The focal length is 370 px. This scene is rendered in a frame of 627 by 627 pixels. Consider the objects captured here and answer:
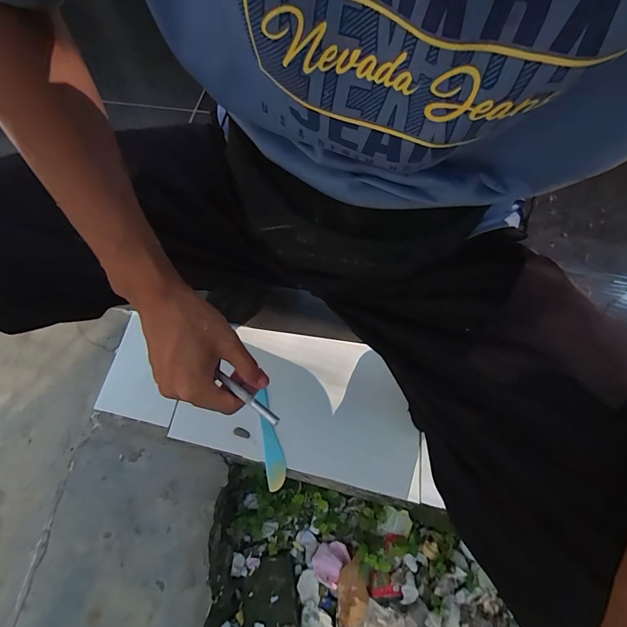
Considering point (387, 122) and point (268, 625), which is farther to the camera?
point (268, 625)

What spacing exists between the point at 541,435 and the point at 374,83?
0.256 metres

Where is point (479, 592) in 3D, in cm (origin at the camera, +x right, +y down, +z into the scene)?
(28.4, 47.7, 62.7)

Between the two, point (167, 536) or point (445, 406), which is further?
point (167, 536)

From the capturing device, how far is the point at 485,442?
304 mm

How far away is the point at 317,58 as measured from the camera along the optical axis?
189 millimetres

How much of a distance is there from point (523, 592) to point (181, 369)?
0.934 ft

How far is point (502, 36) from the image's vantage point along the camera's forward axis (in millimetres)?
153

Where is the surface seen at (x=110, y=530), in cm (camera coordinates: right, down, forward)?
(-29.1, 31.2, 52.7)

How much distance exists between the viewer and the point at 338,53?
187mm

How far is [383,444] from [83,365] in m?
0.538

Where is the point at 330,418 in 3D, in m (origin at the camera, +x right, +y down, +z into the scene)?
(0.032, 0.200, 0.698)

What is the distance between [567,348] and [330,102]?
23.7cm

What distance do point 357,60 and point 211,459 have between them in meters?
0.561

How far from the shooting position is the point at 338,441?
0.671 meters

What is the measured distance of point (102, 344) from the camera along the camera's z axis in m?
0.654

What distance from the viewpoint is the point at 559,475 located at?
0.243 m

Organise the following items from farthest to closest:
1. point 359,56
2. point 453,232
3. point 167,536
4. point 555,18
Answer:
point 167,536, point 453,232, point 359,56, point 555,18

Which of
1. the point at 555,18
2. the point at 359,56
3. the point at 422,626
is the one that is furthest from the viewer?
the point at 422,626

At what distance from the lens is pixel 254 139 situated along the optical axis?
0.302 metres

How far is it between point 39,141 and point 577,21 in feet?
1.025

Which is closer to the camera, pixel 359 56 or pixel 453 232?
pixel 359 56

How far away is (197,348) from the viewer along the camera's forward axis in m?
0.298
